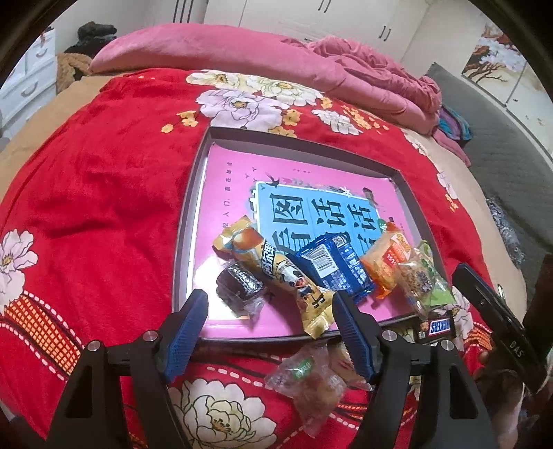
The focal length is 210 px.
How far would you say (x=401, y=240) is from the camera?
216mm

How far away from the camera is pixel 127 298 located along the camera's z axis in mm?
132

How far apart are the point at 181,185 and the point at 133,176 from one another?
0.058m

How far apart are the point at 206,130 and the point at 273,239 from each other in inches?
5.85

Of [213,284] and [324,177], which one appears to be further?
[324,177]

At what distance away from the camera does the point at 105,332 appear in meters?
0.108

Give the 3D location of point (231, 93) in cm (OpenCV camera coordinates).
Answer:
(-7.4, -25.7, 31.5)

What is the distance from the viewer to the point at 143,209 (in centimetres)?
17.8

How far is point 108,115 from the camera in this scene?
0.743ft

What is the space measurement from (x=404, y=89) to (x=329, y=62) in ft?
1.269

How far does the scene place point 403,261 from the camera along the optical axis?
20.3 centimetres

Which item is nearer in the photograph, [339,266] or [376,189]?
[339,266]

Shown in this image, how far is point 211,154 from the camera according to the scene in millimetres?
230

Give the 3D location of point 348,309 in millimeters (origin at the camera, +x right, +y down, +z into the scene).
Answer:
(37, 35, 95)

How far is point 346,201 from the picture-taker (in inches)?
10.22

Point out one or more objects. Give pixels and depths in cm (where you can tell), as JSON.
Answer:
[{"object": "tray", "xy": [183, 221], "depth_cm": 15.8}, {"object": "pink pillow", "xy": [207, 45]}, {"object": "yellow packet", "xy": [277, 273], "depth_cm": 15.0}]

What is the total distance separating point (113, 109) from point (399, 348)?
446 mm

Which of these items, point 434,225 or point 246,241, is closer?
point 246,241
